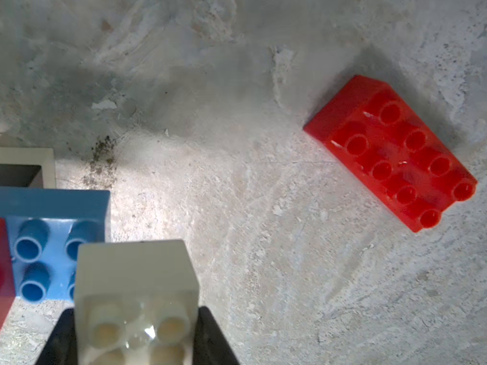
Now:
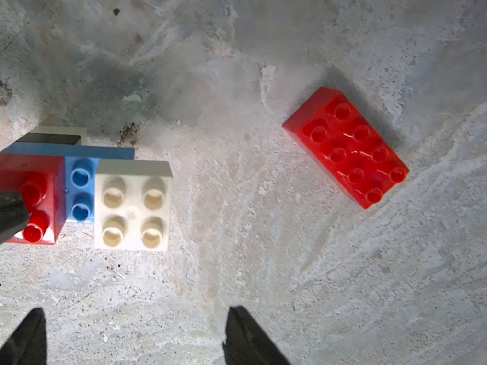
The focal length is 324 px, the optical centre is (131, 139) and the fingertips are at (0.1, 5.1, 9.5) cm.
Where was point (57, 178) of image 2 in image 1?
out of view
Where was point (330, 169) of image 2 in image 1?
[370, 186]
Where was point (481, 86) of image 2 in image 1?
out of view
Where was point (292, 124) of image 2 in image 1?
[316, 126]
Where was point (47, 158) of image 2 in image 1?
out of view
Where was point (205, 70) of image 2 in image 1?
[198, 62]
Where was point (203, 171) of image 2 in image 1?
[202, 191]
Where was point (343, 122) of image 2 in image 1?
[390, 126]
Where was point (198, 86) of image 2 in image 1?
[190, 84]
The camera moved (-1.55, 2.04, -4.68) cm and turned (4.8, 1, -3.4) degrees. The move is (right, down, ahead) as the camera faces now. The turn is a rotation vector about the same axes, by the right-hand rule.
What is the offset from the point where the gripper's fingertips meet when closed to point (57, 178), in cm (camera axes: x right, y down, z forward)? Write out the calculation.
In image 1: out of view, so can't triangulate
Depth: about 13.5 cm
Right of the camera = (x - centre x) * depth / focal length = (57 - 131) * 13.5 / 324 = -3.1 cm
Down from the camera = (y - centre y) * depth / focal length = (178 - 139) * 13.5 / 324 = 1.6 cm
From the fingertips = (right, down, depth) - fingertips = (-3.1, 1.6, 13.5) - (0.1, 5.1, 9.5) = (-3.2, -3.5, 4.0) cm
Is that point where the fingertips would close? no
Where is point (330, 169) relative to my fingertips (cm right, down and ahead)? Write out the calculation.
In image 1: (370, 186)
Lens distortion: small
With the camera's turn undone = (370, 186) rotated by (-4.8, -1, 3.4) degrees = (361, 227)
Shift in y = 227 - 169 = 58 px
Pixels from centre = 227 - 139 = 88 px
Depth = (focal length * move down - pixels from centre * move ahead) / shift = (324 * 2.04 - 88 * (-4.68)) / 58 = (660.96 - (-411.84)) / 58 = 1072.8 / 58 = 18.5 cm
Right of the camera = (x - centre x) * depth / focal length = (330 - 131) * 18.5 / 324 = 11.4 cm
Down from the camera = (y - centre y) * depth / focal length = (169 - 139) * 18.5 / 324 = 1.7 cm
From the fingertips = (right, down, depth) - fingertips = (11.4, 1.7, 18.5) - (0.1, 5.1, 9.5) = (11.3, -3.4, 9.0) cm
Is that point where the fingertips would close? no
